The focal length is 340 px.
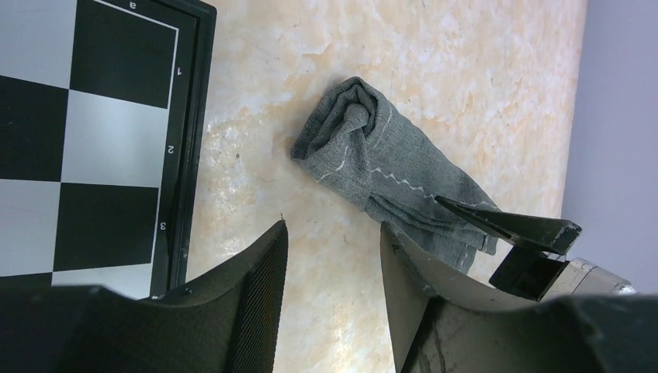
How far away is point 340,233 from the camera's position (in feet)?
0.86

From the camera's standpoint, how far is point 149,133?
0.14 meters

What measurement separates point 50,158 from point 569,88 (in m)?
0.75

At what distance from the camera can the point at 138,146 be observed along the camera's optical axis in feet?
0.47

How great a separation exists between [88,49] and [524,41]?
1.631ft

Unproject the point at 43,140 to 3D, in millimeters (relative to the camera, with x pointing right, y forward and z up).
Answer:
(-107, 122, 17)

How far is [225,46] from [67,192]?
106 mm

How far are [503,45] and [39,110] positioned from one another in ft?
1.48

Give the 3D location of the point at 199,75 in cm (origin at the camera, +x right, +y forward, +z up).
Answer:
(-6.3, 15.6, 5.2)

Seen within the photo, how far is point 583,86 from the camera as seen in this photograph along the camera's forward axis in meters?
0.66

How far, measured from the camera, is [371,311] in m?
0.31

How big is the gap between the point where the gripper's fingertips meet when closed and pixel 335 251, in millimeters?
118

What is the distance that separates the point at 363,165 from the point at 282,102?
0.07 meters

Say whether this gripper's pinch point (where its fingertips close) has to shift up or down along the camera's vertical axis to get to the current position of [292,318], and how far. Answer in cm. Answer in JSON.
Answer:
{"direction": "down", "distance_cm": 7.6}

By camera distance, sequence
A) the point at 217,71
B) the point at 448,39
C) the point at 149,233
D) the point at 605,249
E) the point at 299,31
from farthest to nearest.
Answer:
the point at 605,249, the point at 448,39, the point at 299,31, the point at 217,71, the point at 149,233

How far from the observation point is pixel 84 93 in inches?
5.04

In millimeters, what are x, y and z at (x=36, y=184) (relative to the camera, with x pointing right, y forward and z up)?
(-110, 122, 1)

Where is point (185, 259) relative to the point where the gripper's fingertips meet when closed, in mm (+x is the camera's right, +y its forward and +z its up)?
(-73, 13, -16)

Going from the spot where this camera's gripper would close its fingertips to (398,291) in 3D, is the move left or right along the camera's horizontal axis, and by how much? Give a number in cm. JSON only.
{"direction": "right", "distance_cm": 1.9}

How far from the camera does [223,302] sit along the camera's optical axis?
0.06 metres

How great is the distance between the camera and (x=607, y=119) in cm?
66.1

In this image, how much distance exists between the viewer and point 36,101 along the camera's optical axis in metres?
0.12

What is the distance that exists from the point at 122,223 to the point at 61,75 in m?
0.06

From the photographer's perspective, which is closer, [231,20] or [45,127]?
[45,127]

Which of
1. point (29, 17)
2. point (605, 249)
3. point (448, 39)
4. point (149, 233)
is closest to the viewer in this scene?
point (29, 17)

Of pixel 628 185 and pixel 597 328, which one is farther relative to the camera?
pixel 628 185

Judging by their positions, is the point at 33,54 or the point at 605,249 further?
the point at 605,249
